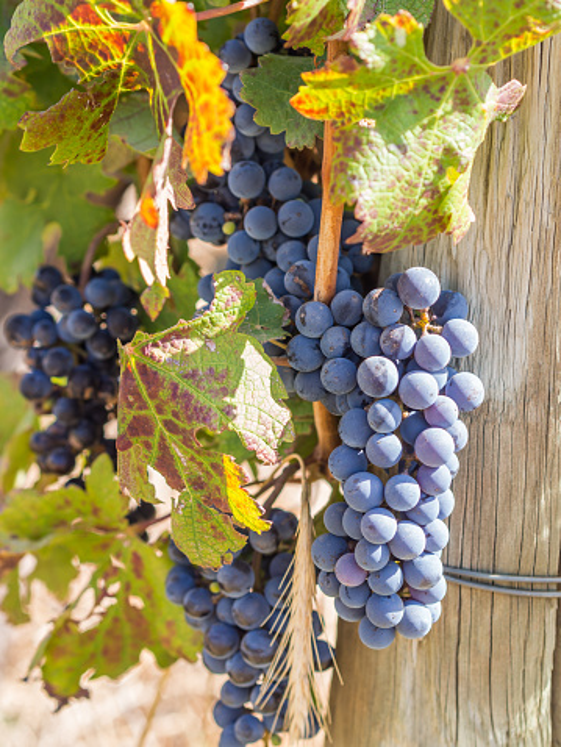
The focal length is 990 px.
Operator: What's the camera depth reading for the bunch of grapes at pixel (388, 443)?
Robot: About 34.3 centimetres.
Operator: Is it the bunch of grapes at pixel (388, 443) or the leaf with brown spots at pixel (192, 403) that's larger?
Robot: The bunch of grapes, I'd say.
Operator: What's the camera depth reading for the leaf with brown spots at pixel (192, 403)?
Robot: It's 34.3 centimetres away.
